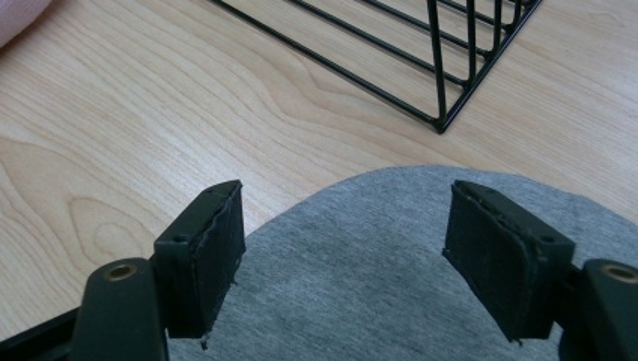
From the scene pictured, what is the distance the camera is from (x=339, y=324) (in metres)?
0.116

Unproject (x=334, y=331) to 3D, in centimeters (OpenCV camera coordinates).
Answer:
(0.6, 5.4, 11.5)

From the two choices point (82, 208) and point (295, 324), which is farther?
point (82, 208)

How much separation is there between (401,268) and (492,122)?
0.095 meters

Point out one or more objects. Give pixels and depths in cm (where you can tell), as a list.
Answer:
- grey beanie (361, 263): 12.6 cm
- wire rack (422, 51)

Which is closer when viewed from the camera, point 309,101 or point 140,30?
point 309,101

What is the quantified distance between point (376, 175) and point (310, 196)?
0.030 metres

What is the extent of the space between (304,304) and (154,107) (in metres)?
0.124

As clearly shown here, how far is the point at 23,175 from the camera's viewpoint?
0.479 feet

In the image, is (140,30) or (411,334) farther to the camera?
(140,30)

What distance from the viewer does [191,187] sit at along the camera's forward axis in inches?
5.72

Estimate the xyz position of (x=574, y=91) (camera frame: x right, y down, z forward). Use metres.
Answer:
(0.141, -0.049, 0.179)

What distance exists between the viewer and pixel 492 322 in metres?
0.117

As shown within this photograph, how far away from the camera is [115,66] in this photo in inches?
7.08

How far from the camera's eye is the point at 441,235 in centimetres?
13.1

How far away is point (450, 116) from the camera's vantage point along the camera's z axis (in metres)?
0.164

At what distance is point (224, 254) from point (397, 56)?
0.156 m

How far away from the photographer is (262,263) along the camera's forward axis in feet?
0.400
